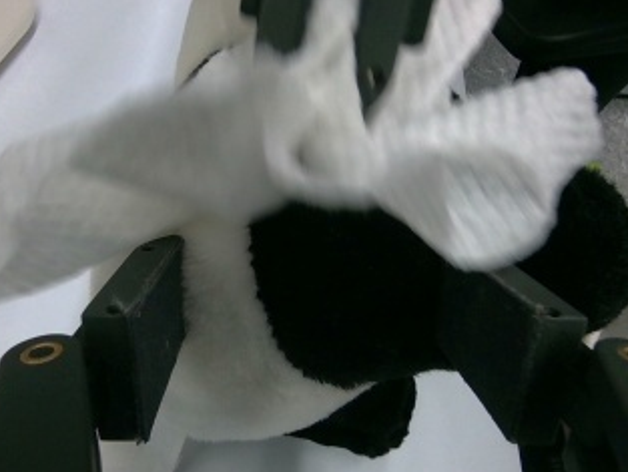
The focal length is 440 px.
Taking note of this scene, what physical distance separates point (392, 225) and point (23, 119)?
0.880 feet

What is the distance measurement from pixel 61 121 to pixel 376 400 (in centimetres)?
24.8

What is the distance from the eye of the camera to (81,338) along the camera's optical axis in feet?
0.210

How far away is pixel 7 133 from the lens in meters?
0.256

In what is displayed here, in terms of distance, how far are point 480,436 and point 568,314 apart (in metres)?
0.169

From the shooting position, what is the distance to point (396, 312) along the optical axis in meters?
0.096

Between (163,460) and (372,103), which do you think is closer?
(372,103)

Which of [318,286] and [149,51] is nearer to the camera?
[318,286]

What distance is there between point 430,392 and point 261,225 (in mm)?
154

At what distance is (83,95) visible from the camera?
0.272m

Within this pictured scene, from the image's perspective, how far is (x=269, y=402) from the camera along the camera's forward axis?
4.59 inches

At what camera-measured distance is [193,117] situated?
75 millimetres

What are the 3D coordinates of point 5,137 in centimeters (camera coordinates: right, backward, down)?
(-19.3, -25.4, -6.2)

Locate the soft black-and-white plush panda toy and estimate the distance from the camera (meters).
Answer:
(318, 328), 0.109 meters

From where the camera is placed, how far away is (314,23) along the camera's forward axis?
0.074 metres

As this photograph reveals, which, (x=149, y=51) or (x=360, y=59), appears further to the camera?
(x=149, y=51)

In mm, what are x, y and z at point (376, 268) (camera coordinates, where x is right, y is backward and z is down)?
(14, -104, 8)

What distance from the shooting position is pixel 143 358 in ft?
0.225
